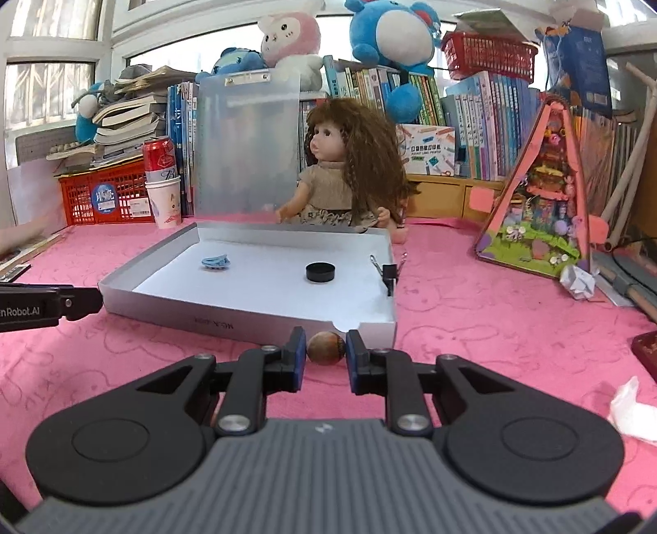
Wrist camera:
The point at 170,357 closer than 30 cm to the lens? Answer yes or no.

Yes

The brown nut located at 326,348 closer than 19 cm to the lens? Answer yes or no.

Yes

The point at 340,136 closer than 20 cm to the lens? Answer yes or no.

No

The pink toy house located at 542,197 closer than 24 cm to the lens? Answer yes or no.

No

